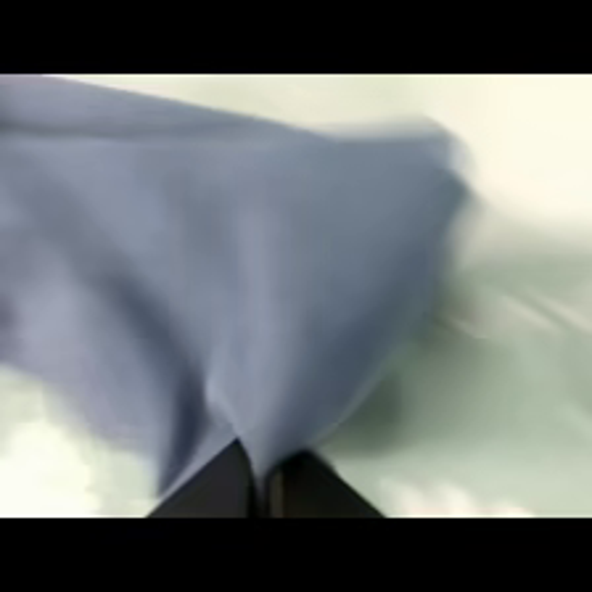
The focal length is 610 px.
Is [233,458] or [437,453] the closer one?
[233,458]

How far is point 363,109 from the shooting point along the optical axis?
8.59 inches

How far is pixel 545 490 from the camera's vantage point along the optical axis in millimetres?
195

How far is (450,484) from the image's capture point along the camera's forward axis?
21.7cm

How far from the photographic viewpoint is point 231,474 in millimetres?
155

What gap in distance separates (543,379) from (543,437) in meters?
0.019

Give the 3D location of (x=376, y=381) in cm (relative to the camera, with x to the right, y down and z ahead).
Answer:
(4.5, 2.0, 23.0)

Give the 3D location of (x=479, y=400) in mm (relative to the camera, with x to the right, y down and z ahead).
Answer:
(75, 24, 203)

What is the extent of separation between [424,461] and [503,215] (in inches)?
3.59

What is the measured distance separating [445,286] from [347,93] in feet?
0.261

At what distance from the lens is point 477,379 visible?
0.203m

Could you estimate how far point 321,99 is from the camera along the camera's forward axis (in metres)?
0.230

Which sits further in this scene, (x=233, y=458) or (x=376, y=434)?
(x=376, y=434)

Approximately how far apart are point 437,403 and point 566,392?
0.143 ft

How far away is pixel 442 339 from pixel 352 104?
3.59 inches

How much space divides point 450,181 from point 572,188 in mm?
38

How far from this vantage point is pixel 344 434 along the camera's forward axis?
0.803 feet

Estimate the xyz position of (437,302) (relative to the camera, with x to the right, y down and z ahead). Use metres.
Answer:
(0.062, -0.009, 0.210)

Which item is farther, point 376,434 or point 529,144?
point 376,434

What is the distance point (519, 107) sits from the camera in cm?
18.1

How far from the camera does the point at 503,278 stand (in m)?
0.192
